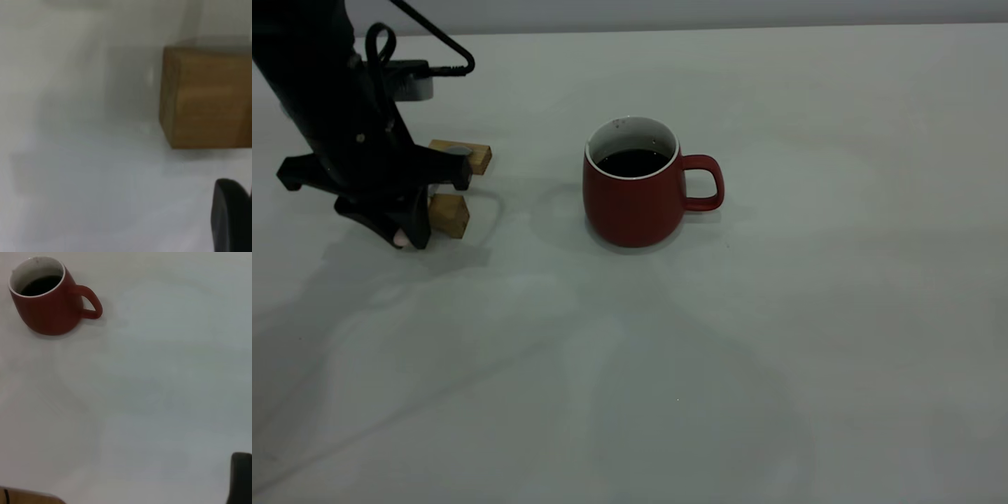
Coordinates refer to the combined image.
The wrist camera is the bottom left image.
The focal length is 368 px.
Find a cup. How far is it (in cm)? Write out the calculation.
Position in the image: (47, 302)
Endpoints: (17, 310), (75, 283)
Apparent size = √((75 − 17)² + (310 − 283)²) = 64 px
Real size ≈ 9.7 cm
Depth = focal length × real size / apparent size = 368 × 9.7 / 64 = 55.8 cm
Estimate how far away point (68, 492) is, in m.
0.470
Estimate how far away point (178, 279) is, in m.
0.648
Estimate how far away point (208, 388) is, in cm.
54.1
